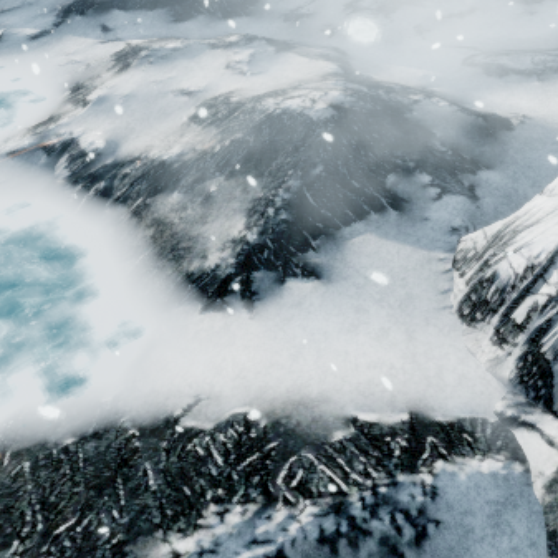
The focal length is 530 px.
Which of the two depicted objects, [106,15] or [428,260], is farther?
[106,15]

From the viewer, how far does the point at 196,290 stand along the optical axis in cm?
510

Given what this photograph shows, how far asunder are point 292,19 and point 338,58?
9.22ft

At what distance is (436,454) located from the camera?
3540 millimetres

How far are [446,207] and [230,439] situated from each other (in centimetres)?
341

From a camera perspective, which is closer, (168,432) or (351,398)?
(168,432)

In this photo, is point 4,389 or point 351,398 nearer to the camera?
point 351,398

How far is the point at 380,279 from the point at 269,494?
248cm

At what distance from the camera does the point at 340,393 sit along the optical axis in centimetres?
408

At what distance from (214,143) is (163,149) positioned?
737mm

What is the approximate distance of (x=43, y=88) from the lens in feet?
32.7

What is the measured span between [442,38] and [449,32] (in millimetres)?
401

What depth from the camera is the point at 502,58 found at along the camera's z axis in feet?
28.7

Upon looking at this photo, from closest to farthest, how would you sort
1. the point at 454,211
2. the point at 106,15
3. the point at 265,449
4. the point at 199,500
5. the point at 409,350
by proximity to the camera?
the point at 199,500 < the point at 265,449 < the point at 409,350 < the point at 454,211 < the point at 106,15

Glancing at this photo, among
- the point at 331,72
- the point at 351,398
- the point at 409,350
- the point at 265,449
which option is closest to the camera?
the point at 265,449

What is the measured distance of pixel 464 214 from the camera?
5607 millimetres

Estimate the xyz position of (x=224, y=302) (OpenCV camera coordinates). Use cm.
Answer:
(-53, 24, 495)

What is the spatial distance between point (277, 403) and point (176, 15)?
34.4 ft

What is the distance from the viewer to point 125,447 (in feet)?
11.9

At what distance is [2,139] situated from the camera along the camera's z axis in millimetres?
8237

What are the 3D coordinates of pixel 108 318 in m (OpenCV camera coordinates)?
(-1.70, 0.41, 5.12)

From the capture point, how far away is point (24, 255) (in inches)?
242

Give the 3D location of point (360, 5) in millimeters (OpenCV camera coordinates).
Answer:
(1492, -5155, 11117)
